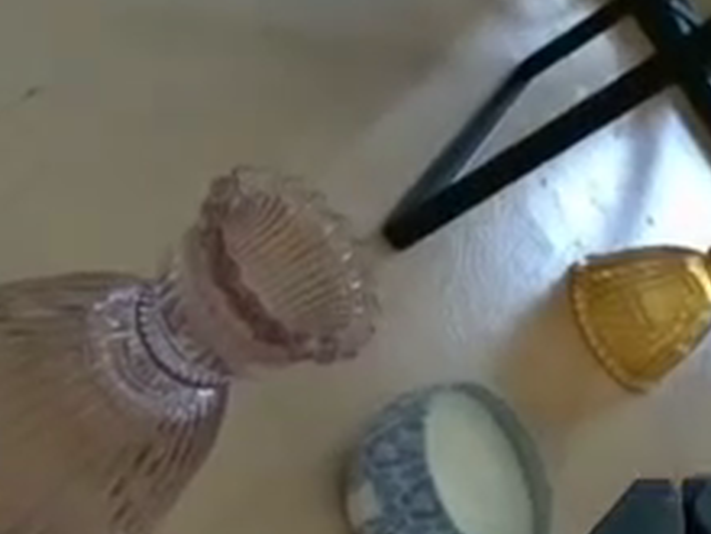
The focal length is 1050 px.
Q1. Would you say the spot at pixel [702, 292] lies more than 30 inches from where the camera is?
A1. no

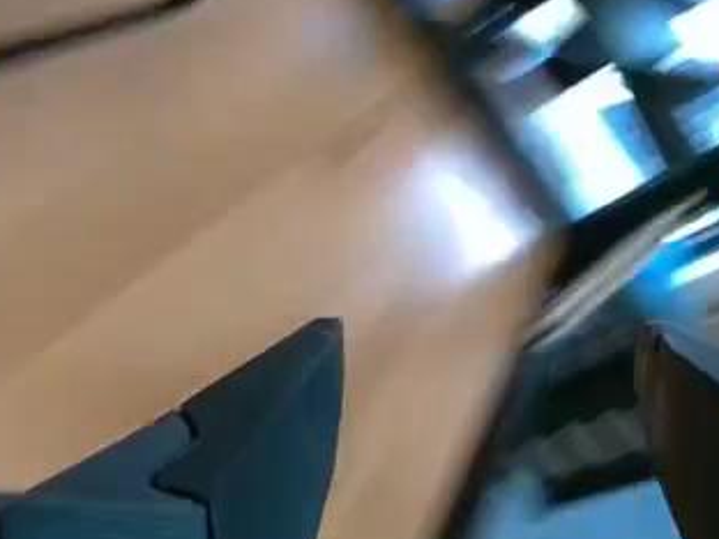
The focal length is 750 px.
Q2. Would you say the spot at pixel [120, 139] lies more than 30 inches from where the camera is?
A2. no

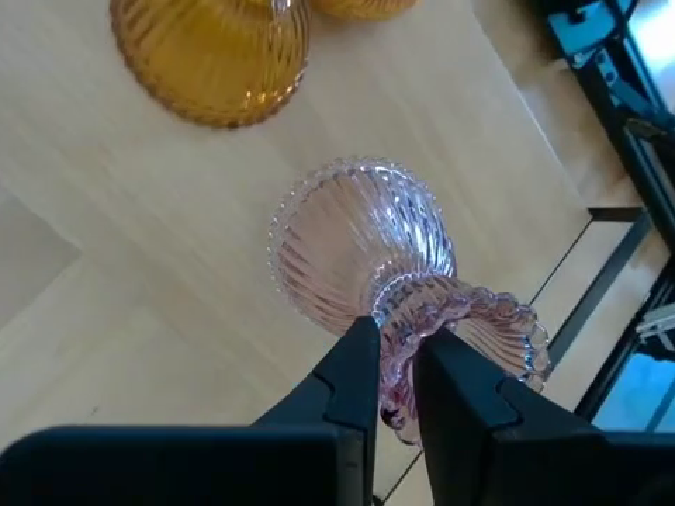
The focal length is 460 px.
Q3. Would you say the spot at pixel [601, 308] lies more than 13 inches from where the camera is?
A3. yes

